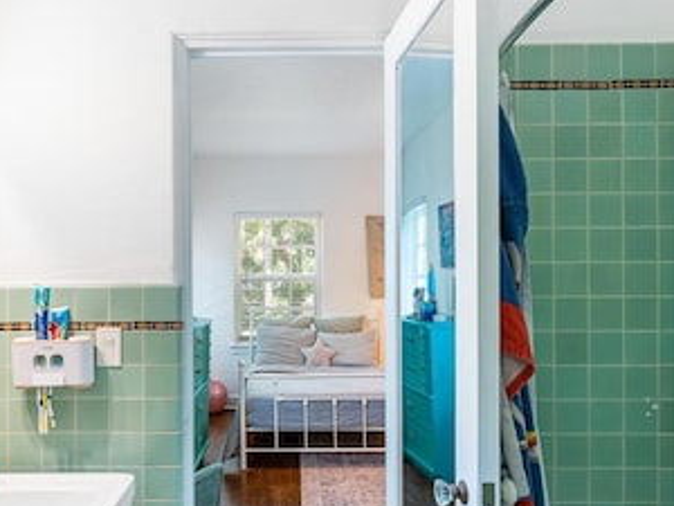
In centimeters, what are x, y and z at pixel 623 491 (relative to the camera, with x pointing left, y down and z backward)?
(-84, 72, -183)

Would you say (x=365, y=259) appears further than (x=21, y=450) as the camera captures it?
Yes

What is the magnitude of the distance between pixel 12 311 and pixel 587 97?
1.85 meters

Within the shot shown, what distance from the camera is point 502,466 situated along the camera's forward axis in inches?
46.8

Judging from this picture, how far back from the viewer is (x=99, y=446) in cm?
167

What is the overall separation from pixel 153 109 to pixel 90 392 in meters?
0.88

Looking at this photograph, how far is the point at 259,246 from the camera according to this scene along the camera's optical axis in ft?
20.6

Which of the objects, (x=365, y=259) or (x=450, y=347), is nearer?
(x=450, y=347)

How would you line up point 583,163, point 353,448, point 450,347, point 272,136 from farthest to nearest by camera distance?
point 272,136 → point 353,448 → point 583,163 → point 450,347

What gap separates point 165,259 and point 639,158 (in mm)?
1458

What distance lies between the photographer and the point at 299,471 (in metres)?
4.08

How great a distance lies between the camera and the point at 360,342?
5527 mm

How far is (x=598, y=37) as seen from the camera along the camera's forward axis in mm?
1945

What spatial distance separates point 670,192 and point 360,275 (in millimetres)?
4434

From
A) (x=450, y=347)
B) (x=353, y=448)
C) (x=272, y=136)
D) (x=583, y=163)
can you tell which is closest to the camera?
(x=450, y=347)

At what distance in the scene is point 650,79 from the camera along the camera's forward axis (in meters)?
1.95

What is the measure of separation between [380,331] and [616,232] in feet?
13.5

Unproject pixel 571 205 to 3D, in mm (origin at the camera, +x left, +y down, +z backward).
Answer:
(-685, -131, -1883)

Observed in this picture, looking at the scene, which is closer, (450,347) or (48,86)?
(450,347)

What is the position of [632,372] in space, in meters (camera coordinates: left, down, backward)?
(-0.87, 0.37, -1.87)

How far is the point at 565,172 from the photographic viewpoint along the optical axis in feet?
6.19

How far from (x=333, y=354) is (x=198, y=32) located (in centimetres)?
402

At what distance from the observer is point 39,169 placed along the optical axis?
1.71 m
